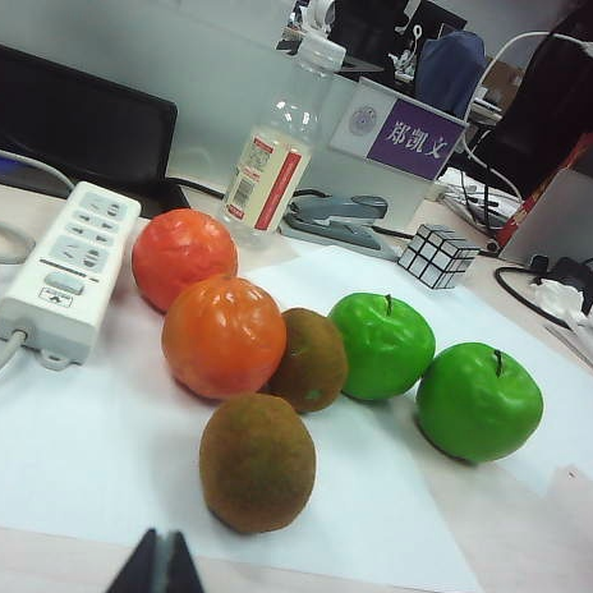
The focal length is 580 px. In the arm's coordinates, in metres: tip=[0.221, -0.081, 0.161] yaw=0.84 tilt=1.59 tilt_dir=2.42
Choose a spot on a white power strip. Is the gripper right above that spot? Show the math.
White power strip: pixel (58, 297)
Spot straight below the gripper: below the image
Offset right in the image ≈ -0.060 m
Offset up in the image ≈ 0.233 m
Image right, in the arm's axes = (cos(yaw), sin(yaw)) = (cos(0.84), sin(0.84)) = (0.667, 0.745)
Image up, in the arm's axes = (-sin(yaw), cos(yaw)) = (-0.745, 0.667)
Move = offset right * image right + offset up * image up = -0.060 * (0.667, 0.745) + 0.233 * (-0.745, 0.667) = (-0.214, 0.111) m
New position = tip + move = (0.221, -0.081) + (-0.214, 0.111) = (0.007, 0.030) m
Length of the move = sqrt((-0.214)^2 + 0.111^2) = 0.241 m
Lined up (within 0.02 m)? 0.241 >= 0.02, so no
